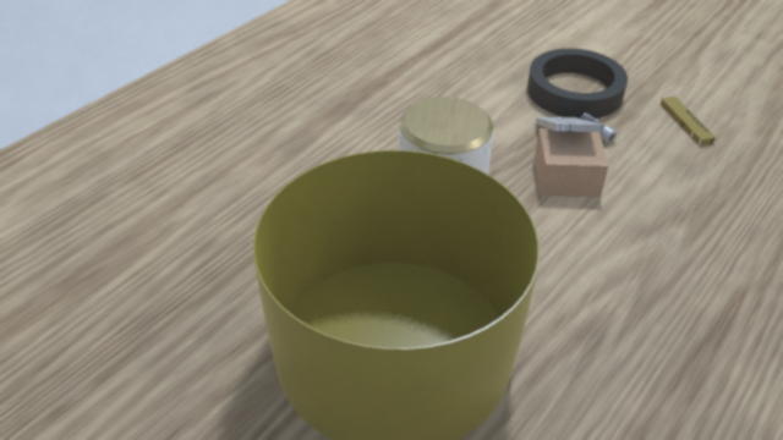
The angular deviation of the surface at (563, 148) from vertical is 90°.
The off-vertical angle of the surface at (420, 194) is 2°.
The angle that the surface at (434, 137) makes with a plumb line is 89°.
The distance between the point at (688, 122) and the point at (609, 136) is 4 inches.
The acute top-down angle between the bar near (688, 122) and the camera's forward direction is 17°.
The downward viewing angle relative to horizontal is 42°.
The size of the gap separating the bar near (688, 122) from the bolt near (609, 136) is 3 inches.
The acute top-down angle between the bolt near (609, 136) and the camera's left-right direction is 58°.
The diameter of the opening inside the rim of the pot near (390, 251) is 7 inches.
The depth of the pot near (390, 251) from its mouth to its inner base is 4 inches.
